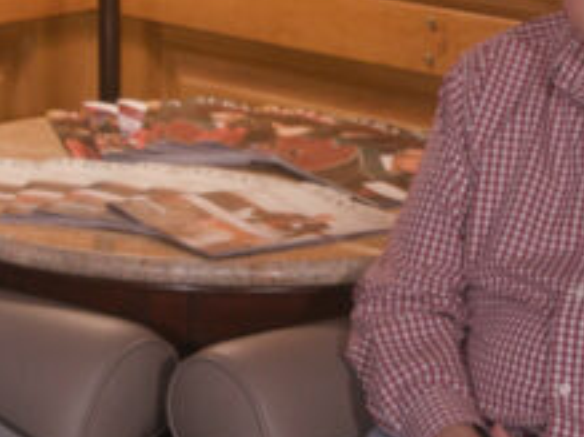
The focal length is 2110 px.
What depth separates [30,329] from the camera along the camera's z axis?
2321 millimetres

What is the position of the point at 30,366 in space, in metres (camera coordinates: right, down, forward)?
(-0.28, 0.16, 2.29)

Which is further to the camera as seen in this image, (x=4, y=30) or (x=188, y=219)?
(x=4, y=30)

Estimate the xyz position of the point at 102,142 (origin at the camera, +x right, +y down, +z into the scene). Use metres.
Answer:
(-0.26, -0.10, 2.84)

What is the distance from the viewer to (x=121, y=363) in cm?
226

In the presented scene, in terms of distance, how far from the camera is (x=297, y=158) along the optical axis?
2.79 meters

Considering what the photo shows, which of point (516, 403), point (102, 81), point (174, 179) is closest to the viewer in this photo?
point (516, 403)

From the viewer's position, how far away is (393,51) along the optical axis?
333cm

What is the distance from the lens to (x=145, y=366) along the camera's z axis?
2284 millimetres

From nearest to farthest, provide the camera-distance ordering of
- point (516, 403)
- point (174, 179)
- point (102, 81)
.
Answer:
point (516, 403)
point (174, 179)
point (102, 81)

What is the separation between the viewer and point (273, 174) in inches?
109

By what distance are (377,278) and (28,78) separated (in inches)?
60.2

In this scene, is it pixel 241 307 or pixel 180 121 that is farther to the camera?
pixel 180 121

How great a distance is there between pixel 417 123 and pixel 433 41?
0.16m

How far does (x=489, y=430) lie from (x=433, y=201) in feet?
0.86

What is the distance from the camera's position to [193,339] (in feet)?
8.22

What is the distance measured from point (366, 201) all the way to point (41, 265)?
440 millimetres

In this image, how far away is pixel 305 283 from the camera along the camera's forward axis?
7.98ft

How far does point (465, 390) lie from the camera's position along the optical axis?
86.1 inches

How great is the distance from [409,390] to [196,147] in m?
0.73

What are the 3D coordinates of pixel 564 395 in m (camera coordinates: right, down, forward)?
(0.27, 0.18, 2.12)

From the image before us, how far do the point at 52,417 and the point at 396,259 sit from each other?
0.41 metres
